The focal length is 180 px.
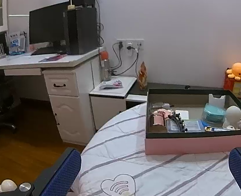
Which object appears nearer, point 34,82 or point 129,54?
point 129,54

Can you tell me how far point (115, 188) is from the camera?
30.1cm

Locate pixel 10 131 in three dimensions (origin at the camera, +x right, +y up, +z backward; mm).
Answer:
(-1275, -366, -1731)

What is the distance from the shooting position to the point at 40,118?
6.427ft

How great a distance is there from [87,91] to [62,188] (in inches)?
52.15

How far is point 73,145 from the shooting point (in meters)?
1.500

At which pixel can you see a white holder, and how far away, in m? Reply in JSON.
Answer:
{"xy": [216, 99], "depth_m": 0.478}

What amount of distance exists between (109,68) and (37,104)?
1.291 meters

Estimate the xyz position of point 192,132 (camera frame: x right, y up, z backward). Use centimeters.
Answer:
(14.8, -7.3, -34.3)

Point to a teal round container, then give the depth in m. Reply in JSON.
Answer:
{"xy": [212, 113], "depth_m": 0.438}

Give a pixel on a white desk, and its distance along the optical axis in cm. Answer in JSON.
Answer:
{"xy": [42, 68], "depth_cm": 127.7}

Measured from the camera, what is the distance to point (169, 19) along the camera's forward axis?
4.401ft

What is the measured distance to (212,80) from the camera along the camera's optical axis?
1.428 meters

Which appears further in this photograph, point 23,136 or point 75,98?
point 23,136

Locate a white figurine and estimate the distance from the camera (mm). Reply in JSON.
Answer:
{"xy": [233, 116], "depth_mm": 385}

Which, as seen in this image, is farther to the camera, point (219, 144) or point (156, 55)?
point (156, 55)

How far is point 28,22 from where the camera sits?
1812 millimetres

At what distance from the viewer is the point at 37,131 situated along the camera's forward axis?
1.719 m

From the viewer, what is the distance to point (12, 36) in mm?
1921

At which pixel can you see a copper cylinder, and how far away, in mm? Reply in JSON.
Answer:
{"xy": [156, 122], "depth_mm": 412}

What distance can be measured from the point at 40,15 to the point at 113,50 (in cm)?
84.1

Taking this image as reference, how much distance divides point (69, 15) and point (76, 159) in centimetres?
136.8
